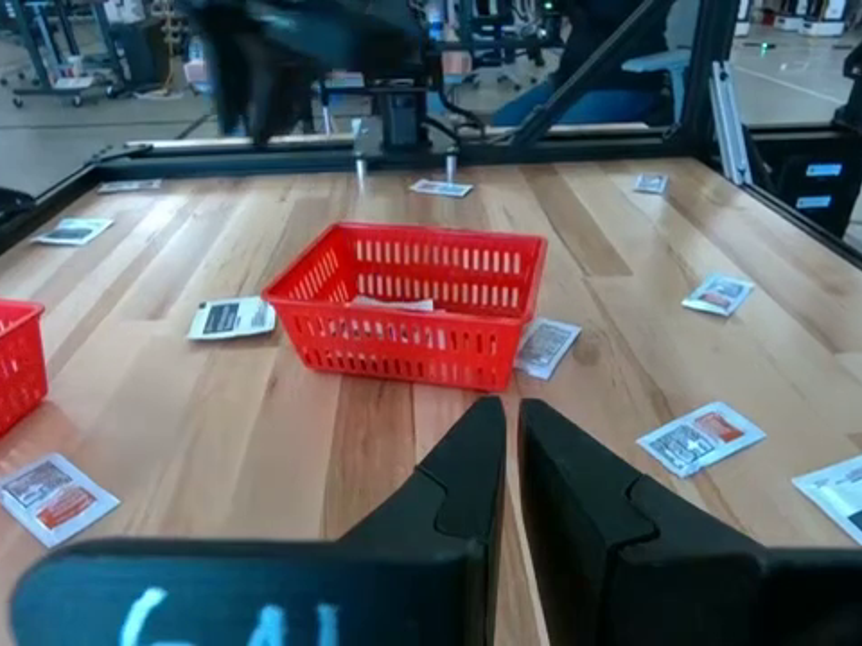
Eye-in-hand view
in this photo, which way does the red basket at (448, 347) have to slide to end up at the white packet at (49, 494): right or left?
A: left
B: right
Answer: A
Does a forward move of 80 mm leave the gripper's fingertips short of the red basket at (448, 347)?
A: Yes
B: No
Answer: A
To place the white packet at (49, 494) at the red basket at (448, 347), would a person move it down or up in the picture?
A: up
B: down
Answer: A
